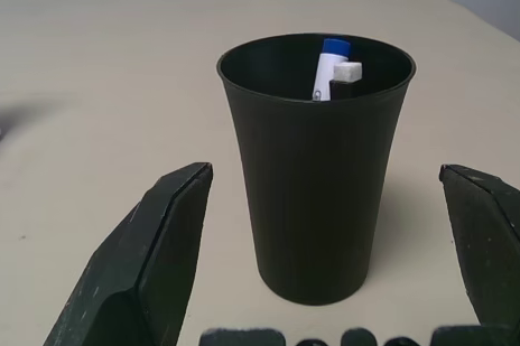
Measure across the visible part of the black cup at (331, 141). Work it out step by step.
Physical size ≈ 13.3 cm
Edge pixels: (309, 33), (361, 285)
Size in pixels = √((361 − 309)² + (285 − 33)²) = 257 px
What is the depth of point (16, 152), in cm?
35.8
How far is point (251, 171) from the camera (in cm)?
19.5
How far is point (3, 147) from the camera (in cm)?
36.6
